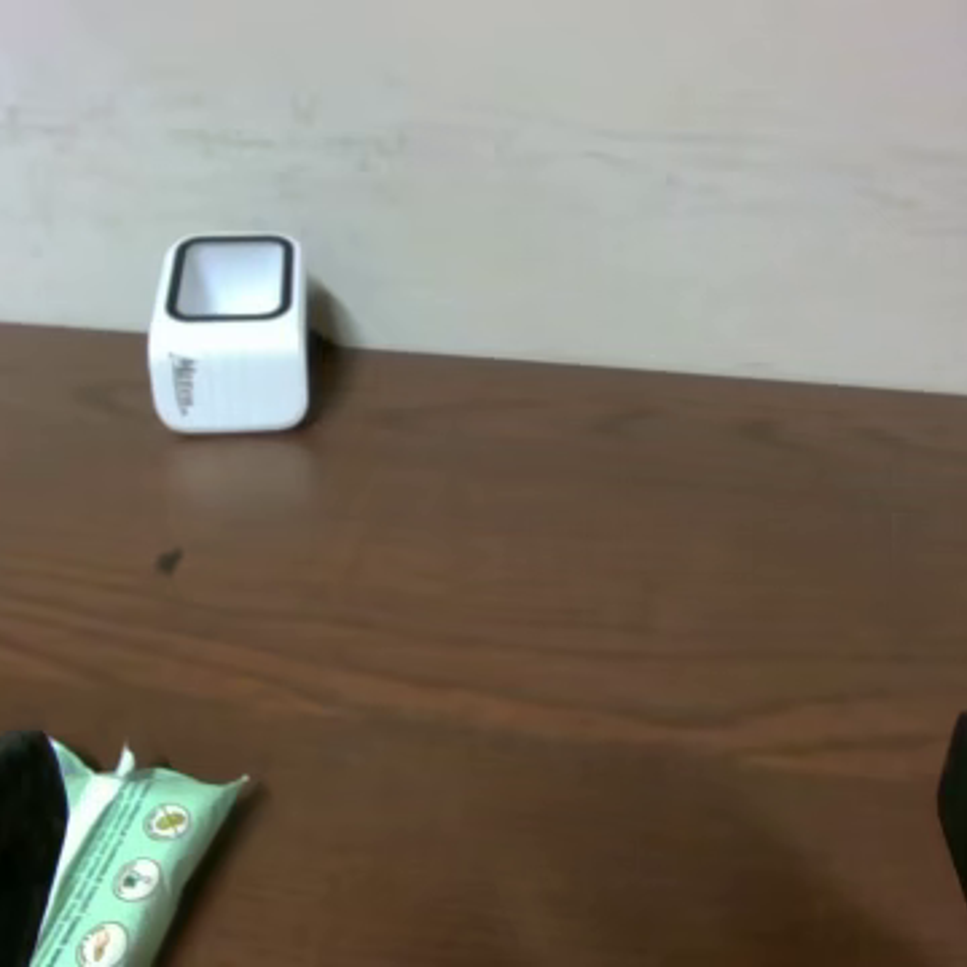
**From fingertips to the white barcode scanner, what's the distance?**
43.4 centimeters

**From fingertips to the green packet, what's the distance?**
19.9 centimeters

